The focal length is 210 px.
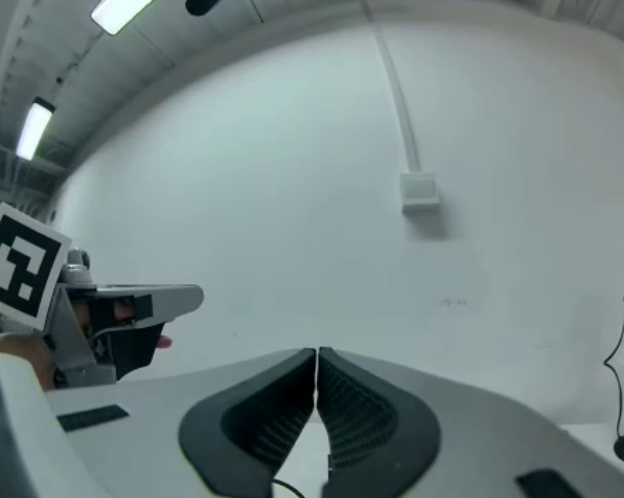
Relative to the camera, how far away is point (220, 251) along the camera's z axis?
0.654 meters

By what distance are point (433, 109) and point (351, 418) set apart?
0.732 metres

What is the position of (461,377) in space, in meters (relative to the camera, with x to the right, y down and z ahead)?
(0.348, 0.302, 0.391)

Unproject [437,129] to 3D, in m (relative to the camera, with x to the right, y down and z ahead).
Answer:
(0.350, -0.337, 0.497)

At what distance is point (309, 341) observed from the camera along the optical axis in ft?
1.707

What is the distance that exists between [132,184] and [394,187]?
125.8cm

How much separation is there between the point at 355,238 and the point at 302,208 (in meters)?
0.172

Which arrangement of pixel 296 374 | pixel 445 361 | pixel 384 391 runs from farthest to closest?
1. pixel 445 361
2. pixel 296 374
3. pixel 384 391

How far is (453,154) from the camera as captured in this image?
0.475 meters

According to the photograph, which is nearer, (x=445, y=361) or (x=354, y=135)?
(x=445, y=361)

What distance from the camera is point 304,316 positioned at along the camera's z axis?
534 millimetres

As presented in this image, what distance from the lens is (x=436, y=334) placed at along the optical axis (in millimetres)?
429

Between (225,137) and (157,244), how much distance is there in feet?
1.640

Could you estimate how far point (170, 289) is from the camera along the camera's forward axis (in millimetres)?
155

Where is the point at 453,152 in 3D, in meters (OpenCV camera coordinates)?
(0.376, -0.260, 0.476)

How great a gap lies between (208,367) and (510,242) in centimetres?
92.6

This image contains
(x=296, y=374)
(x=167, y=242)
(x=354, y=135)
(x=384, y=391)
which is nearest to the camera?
(x=384, y=391)

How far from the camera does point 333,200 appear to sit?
0.559 meters

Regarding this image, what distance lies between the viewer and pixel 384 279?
1.601 feet

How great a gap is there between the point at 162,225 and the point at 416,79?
1076 mm

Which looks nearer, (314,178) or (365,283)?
(365,283)

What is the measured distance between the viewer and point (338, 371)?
0.087 meters
